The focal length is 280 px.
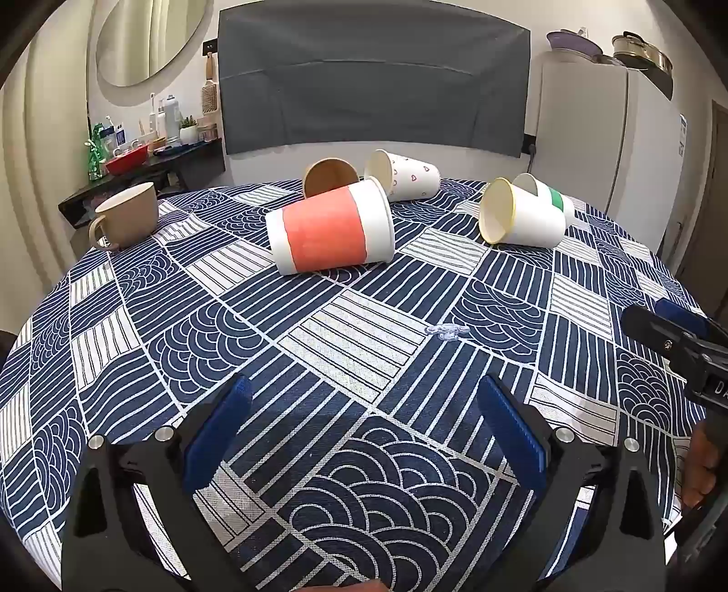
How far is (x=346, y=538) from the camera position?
8.5cm

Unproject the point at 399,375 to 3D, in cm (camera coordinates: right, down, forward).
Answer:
(2.0, 4.4, 15.5)

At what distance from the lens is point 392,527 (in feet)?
0.291

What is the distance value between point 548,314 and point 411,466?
16.7 cm

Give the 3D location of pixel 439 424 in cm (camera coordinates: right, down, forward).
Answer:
(3.9, 6.5, 13.0)

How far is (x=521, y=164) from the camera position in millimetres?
954

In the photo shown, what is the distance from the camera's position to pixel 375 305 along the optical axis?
20.2 centimetres

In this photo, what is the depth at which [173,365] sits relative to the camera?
0.150m

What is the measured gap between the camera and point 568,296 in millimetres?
216

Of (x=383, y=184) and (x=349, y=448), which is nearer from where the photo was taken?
(x=349, y=448)

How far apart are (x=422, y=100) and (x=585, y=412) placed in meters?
1.020

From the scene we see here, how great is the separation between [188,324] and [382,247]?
0.524ft

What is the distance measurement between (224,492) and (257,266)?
0.625ft

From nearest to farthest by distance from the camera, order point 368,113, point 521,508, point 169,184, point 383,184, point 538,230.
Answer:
point 521,508 < point 538,230 < point 383,184 < point 169,184 < point 368,113

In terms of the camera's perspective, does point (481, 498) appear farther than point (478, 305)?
No

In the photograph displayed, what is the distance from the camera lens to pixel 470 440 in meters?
0.121

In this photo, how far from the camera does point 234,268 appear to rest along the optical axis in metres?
0.238
